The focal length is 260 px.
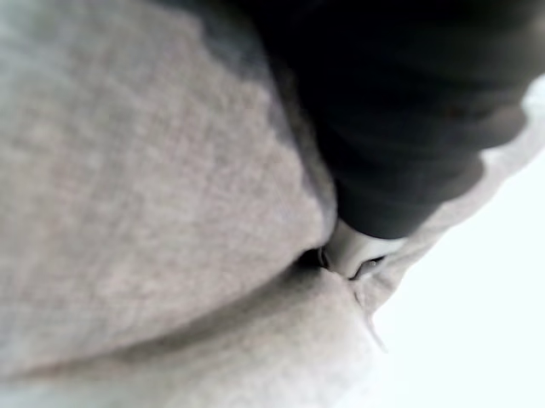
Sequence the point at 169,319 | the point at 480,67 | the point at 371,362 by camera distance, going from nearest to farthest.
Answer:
the point at 480,67
the point at 169,319
the point at 371,362

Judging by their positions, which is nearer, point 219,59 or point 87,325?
point 219,59

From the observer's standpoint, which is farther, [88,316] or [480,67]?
[88,316]

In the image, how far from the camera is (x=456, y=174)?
0.06 meters

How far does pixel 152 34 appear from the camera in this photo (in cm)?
4.1

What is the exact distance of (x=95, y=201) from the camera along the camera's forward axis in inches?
2.39

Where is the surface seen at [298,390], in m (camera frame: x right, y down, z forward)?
(0.005, 0.050, 0.072)

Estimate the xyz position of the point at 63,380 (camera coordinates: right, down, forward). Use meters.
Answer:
(-0.056, 0.044, 0.066)

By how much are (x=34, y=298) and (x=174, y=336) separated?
3.1cm

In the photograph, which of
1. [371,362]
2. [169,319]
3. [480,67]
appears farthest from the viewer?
[371,362]

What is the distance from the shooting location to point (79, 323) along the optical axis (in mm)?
69

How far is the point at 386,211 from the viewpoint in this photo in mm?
70

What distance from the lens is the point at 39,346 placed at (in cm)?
6.5

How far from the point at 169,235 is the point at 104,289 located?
0.070 feet

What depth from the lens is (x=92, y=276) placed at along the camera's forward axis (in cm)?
6.6

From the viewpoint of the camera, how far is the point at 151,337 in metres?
0.06

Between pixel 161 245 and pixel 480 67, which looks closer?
pixel 480 67

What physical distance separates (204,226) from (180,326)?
0.088ft

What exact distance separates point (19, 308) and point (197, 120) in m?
0.05

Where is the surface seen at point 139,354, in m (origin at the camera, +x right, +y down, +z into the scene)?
(-0.032, 0.032, 0.059)

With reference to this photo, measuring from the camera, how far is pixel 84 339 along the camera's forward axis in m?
0.07

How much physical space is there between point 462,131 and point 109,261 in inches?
3.45
